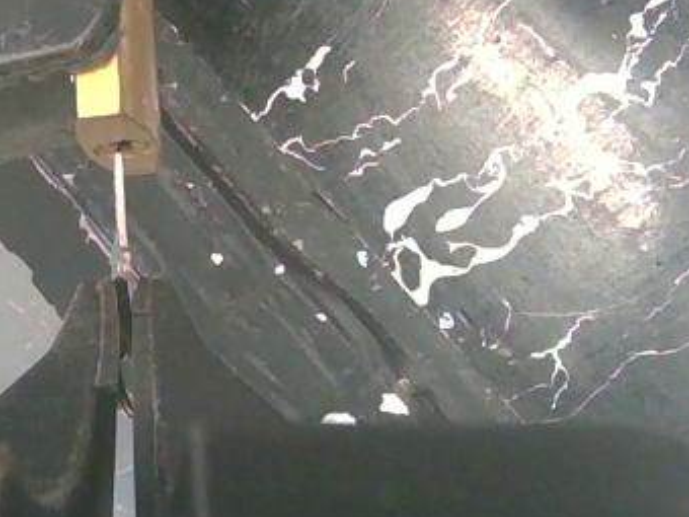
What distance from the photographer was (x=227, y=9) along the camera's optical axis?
348 millimetres

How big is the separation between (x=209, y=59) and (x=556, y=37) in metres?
0.133

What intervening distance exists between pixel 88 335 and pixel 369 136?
0.809ft

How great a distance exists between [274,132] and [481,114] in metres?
0.082

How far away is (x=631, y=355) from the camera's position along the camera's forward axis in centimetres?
34.9

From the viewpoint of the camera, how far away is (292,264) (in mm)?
387

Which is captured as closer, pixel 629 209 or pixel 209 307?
pixel 629 209

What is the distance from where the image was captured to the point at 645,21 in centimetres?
30.6

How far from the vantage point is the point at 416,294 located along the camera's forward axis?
0.367m

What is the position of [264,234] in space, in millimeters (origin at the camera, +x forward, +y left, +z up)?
(387, 36, 11)

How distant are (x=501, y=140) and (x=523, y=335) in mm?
76

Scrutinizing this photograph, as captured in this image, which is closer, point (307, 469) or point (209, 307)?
point (307, 469)

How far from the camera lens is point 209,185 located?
1.266ft

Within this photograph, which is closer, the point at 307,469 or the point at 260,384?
the point at 307,469

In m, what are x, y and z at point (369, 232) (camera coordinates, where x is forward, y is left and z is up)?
(0.365, -0.009, 0.011)

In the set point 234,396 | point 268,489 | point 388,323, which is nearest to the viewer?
point 268,489

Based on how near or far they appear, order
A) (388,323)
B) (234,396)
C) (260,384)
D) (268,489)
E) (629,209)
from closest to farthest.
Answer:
(268,489), (234,396), (629,209), (388,323), (260,384)

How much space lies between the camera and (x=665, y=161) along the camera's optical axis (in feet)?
1.051

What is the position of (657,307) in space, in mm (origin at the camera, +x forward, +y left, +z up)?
(340, -106, -16)

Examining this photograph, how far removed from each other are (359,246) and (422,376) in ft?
0.200

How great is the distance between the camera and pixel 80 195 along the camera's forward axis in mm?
405

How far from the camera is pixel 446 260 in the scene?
359 mm

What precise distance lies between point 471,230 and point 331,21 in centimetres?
9.5
